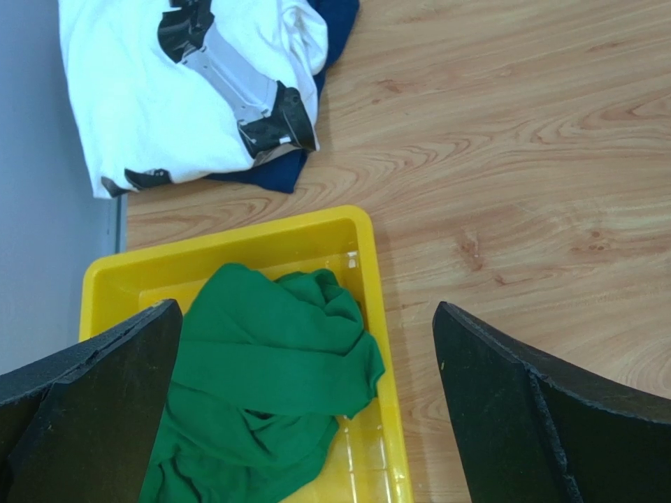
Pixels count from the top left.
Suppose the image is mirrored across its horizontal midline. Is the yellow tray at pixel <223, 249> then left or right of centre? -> Left.
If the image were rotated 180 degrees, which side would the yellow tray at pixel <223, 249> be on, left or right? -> Right.
